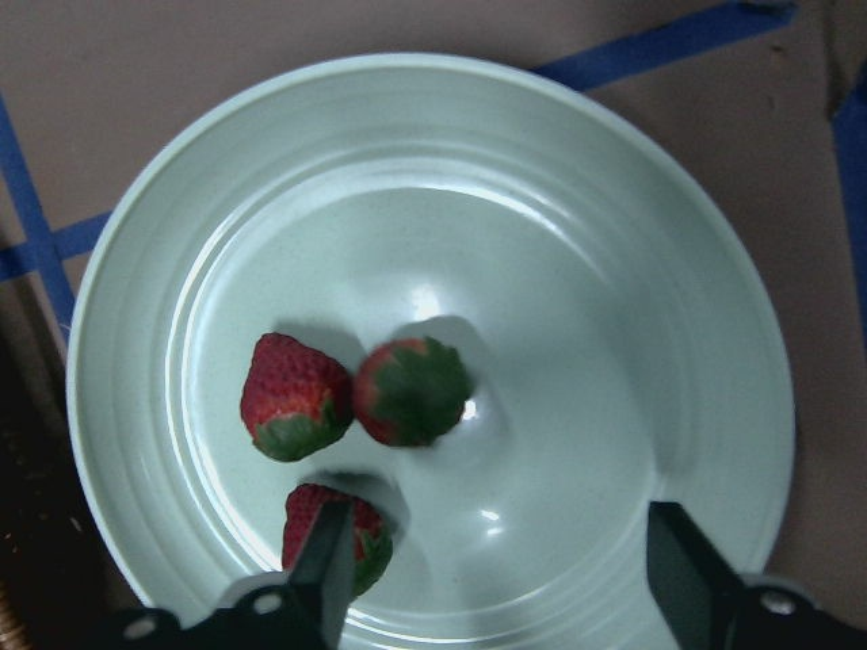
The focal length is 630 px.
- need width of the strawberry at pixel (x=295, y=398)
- 33 mm
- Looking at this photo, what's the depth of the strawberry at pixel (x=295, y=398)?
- 185 mm
